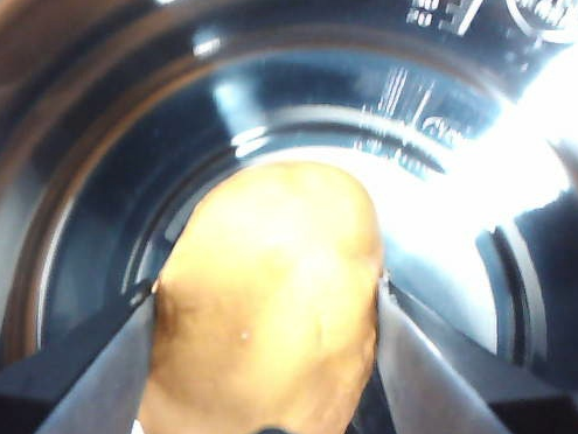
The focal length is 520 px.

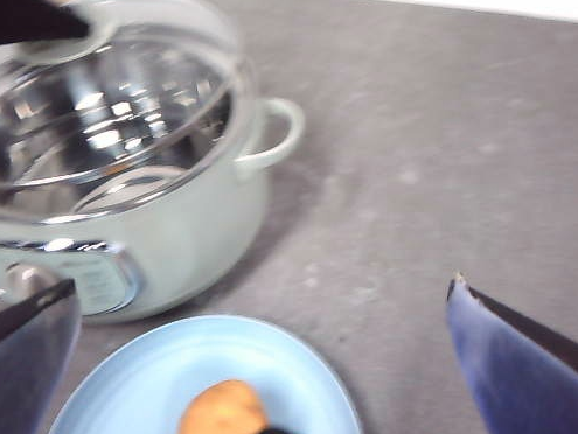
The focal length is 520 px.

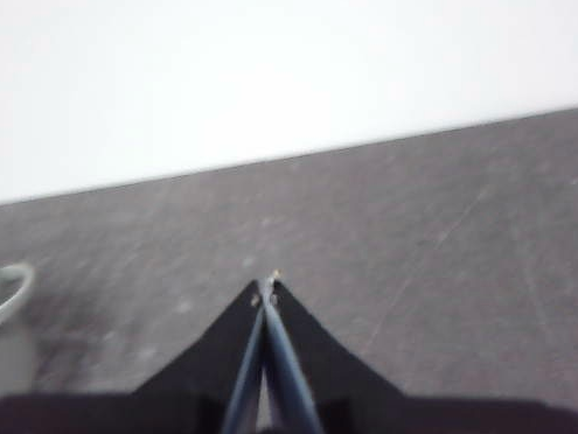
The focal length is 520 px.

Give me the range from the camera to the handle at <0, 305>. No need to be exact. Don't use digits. sixteen inches
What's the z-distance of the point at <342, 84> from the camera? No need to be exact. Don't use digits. thirty inches
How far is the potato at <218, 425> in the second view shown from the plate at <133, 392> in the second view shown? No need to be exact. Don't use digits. four inches
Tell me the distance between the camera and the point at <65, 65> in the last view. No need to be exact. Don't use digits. twenty-nine inches
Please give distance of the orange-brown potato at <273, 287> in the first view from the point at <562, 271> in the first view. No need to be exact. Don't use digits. four inches
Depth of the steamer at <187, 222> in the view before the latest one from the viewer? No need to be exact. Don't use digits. fourteen inches
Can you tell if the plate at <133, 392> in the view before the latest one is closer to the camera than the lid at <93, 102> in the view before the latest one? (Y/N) Y
